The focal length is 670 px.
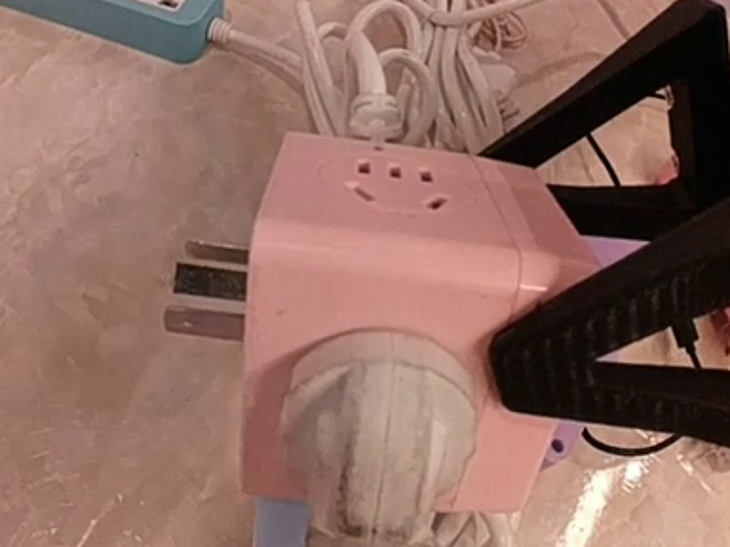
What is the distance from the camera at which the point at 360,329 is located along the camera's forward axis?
0.11 metres

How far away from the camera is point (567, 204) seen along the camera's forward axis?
0.17 metres

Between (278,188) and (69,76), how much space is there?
0.28m

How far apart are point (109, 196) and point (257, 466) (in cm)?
22.7

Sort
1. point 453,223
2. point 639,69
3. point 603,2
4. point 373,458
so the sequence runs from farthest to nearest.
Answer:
point 603,2, point 639,69, point 453,223, point 373,458

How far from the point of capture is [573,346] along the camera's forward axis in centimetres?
10.1

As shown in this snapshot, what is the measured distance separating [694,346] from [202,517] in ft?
0.90

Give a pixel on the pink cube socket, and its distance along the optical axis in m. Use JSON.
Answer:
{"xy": [392, 263], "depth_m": 0.105}

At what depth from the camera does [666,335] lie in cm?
34.9

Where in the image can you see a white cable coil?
[421, 63]

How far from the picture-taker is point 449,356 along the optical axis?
0.355 feet

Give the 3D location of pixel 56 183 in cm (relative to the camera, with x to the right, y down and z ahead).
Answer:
(-15.2, -4.5, 30.5)

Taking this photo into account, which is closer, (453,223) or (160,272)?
(453,223)

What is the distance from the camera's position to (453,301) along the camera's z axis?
10.6 centimetres

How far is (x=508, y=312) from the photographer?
0.11m

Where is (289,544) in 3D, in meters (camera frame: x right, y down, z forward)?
(-0.017, 0.061, 0.142)

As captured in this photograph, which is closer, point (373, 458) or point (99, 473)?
point (373, 458)

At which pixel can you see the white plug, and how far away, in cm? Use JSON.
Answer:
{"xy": [367, 433], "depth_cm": 9.6}

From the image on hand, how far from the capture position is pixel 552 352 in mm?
103
